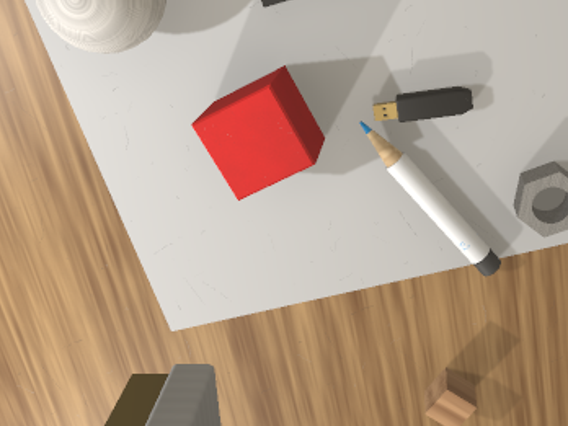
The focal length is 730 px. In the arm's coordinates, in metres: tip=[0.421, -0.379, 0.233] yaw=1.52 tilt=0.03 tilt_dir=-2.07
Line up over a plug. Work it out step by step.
Plug: pixel (425, 105)
Going straight down, the gripper lands at: (427, 81)
Offset right in the picture ≈ -0.002 m
Offset up in the picture ≈ -0.009 m
Picture right, in the arm's axes = (cos(yaw), sin(yaw)) = (cos(1.52), sin(1.52)) = (0.051, 0.999)
Picture up, in the arm's axes = (-sin(yaw), cos(yaw)) = (-0.999, 0.051)
Move = offset right × picture right + offset up × picture up = -0.002 × (0.051, 0.999) + (-0.009) × (-0.999, 0.051) = (0.009, -0.002) m
Target = tip + move = (0.421, -0.379) + (0.009, -0.002) = (0.430, -0.381) m
Distance to move = √(0.009² + (-0.002)²) = 0.009 m
Lined up already (within 0.02 m)? 0.009 < 0.02, so yes
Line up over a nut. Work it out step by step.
Nut: pixel (557, 214)
Going straight down, the gripper lands at: (427, 81)
Offset right in the picture ≈ 0.070 m
Offset up in the picture ≈ -0.069 m
Picture right, in the arm's axes = (cos(yaw), sin(yaw)) = (cos(1.52), sin(1.52)) = (0.051, 0.999)
Picture up, in the arm's axes = (-sin(yaw), cos(yaw)) = (-0.999, 0.051)
Move = offset right × picture right + offset up × picture up = 0.070 × (0.051, 0.999) + (-0.069) × (-0.999, 0.051) = (0.073, 0.066) m
Target = tip + move = (0.421, -0.379) + (0.073, 0.066) = (0.494, -0.313) m
Distance to move = √(0.073² + 0.066²) = 0.098 m
Lined up already (within 0.02 m)? 0.098 ≥ 0.02, so no
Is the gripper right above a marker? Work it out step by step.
Marker: pixel (434, 204)
Going straight down, the gripper lands at: (427, 81)
Offset right in the picture ≈ 0.004 m
Offset up in the picture ≈ -0.062 m
Picture right, in the arm's axes = (cos(yaw), sin(yaw)) = (cos(1.52), sin(1.52)) = (0.051, 0.999)
Picture up, in the arm's axes = (-sin(yaw), cos(yaw)) = (-0.999, 0.051)
Move = offset right × picture right + offset up × picture up = 0.004 × (0.051, 0.999) + (-0.062) × (-0.999, 0.051) = (0.062, 0.001) m
Target = tip + move = (0.421, -0.379) + (0.062, 0.001) = (0.483, -0.378) m
Distance to move = √(0.062² + 0.001²) = 0.062 m
Lined up (within 0.02 m)? 0.062 ≥ 0.02, so no
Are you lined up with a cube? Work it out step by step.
Cube: pixel (260, 134)
Going straight down, the gripper lands at: (427, 81)
Offset right in the picture ≈ -0.078 m
Offset up in the picture ≈ -0.015 m
Picture right, in the arm's axes = (cos(yaw), sin(yaw)) = (cos(1.52), sin(1.52)) = (0.051, 0.999)
Picture up, in the arm's axes = (-sin(yaw), cos(yaw)) = (-0.999, 0.051)
Move = offset right × picture right + offset up × picture up = -0.078 × (0.051, 0.999) + (-0.015) × (-0.999, 0.051) = (0.011, -0.079) m
Target = tip + move = (0.421, -0.379) + (0.011, -0.079) = (0.432, -0.458) m
Distance to move = √(0.011² + (-0.079)²) = 0.080 m
Lined up (within 0.02 m)? 0.080 ≥ 0.02, so no
